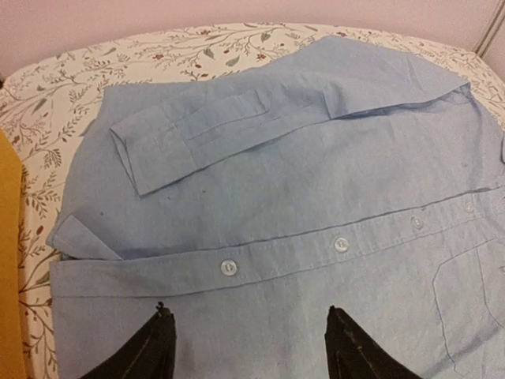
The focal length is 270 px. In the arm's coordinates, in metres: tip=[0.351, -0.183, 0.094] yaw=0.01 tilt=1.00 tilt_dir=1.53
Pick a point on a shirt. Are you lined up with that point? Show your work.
Shirt: pixel (255, 199)
Where the gripper would land, going straight down: (240, 327)
Gap right in the picture ≈ 0.010 m
Gap up in the picture ≈ 0.102 m
Picture right, in the arm's axes = (cos(yaw), sin(yaw)) = (cos(0.01), sin(0.01)) = (1.000, 0.010)
Picture up, in the arm's axes = (-sin(yaw), cos(yaw)) = (-0.010, 1.000)
Move = gap right × picture right + gap up × picture up = 0.010 × (1.000, 0.010) + 0.102 × (-0.010, 1.000) = (0.009, 0.102) m
New position = tip + move = (0.351, -0.183) + (0.009, 0.102) = (0.360, -0.081) m
Distance to move = √(0.009² + 0.102²) = 0.102 m
Lined up (within 0.02 m)? 0.102 ≥ 0.02, so no
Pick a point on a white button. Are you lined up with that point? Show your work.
White button: pixel (229, 266)
Where the gripper would land, going straight down: (240, 327)
Gap right in the picture ≈ -0.010 m
Gap up in the picture ≈ 0.044 m
Picture right, in the arm's axes = (cos(yaw), sin(yaw)) = (cos(0.01), sin(0.01)) = (1.000, 0.010)
Picture up, in the arm's axes = (-sin(yaw), cos(yaw)) = (-0.010, 1.000)
Move = gap right × picture right + gap up × picture up = -0.010 × (1.000, 0.010) + 0.044 × (-0.010, 1.000) = (-0.010, 0.044) m
New position = tip + move = (0.351, -0.183) + (-0.010, 0.044) = (0.341, -0.139) m
Distance to move = √((-0.010)² + 0.044²) = 0.045 m
Lined up (within 0.02 m)? 0.045 ≥ 0.02, so no
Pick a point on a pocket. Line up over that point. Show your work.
Pocket: pixel (469, 282)
Where the gripper would land, going straight down: (240, 327)
Gap right in the picture ≈ 0.217 m
Gap up in the picture ≈ 0.016 m
Picture right, in the arm's axes = (cos(yaw), sin(yaw)) = (cos(0.01), sin(0.01)) = (1.000, 0.010)
Picture up, in the arm's axes = (-sin(yaw), cos(yaw)) = (-0.010, 1.000)
Move = gap right × picture right + gap up × picture up = 0.217 × (1.000, 0.010) + 0.016 × (-0.010, 1.000) = (0.217, 0.018) m
New position = tip + move = (0.351, -0.183) + (0.217, 0.018) = (0.568, -0.165) m
Distance to move = √(0.217² + 0.018²) = 0.218 m
Lined up before moving (within 0.02 m)? 0.218 ≥ 0.02, so no
